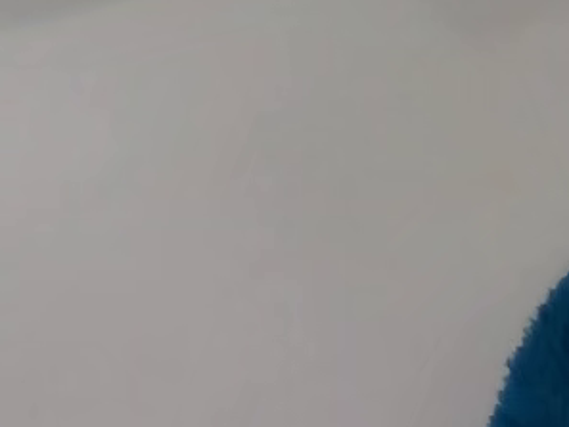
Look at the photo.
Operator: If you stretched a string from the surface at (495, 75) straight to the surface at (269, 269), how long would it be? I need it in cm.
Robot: 6.0 cm
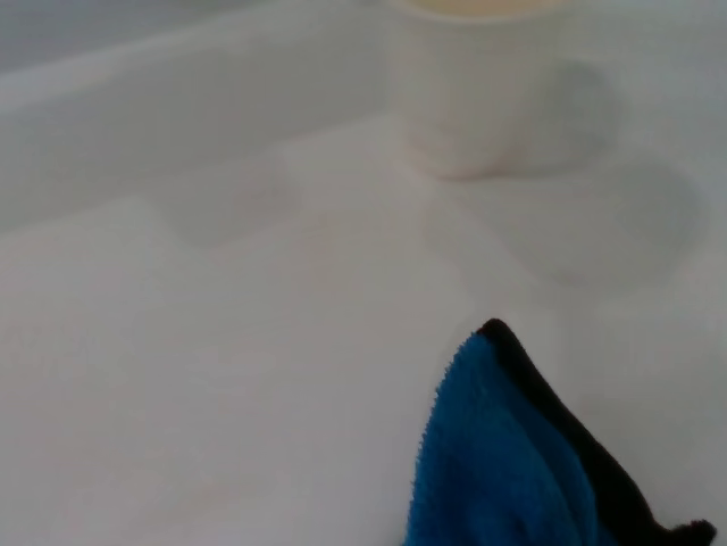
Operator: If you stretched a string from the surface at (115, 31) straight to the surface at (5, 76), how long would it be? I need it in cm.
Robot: 5.6 cm
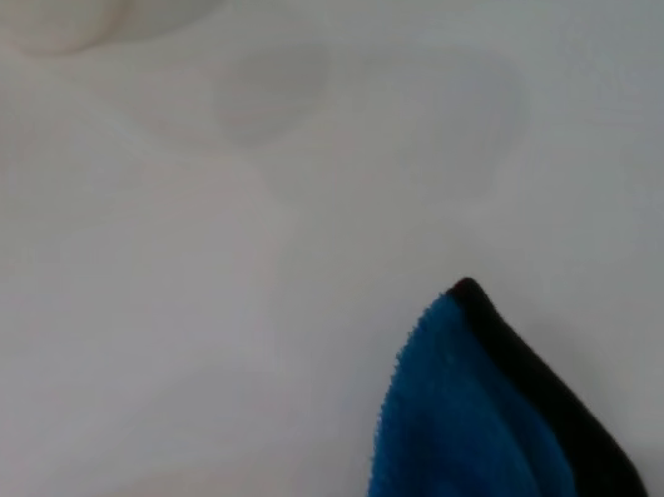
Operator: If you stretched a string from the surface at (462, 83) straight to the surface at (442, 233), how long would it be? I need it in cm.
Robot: 5.2 cm
